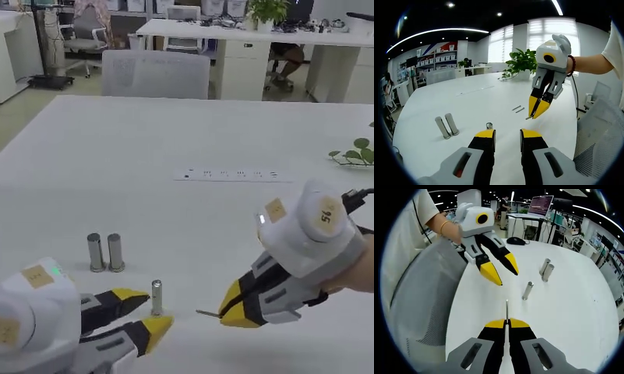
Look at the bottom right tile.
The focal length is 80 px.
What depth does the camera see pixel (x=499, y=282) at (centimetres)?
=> 13.9 cm
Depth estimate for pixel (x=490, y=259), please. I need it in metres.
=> 0.325 m
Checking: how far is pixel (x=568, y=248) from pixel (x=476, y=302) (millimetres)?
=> 2578 mm
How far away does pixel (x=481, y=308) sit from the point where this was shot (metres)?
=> 0.198 m
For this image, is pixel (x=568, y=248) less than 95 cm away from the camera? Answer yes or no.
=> no
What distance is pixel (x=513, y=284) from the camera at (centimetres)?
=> 24.8 cm
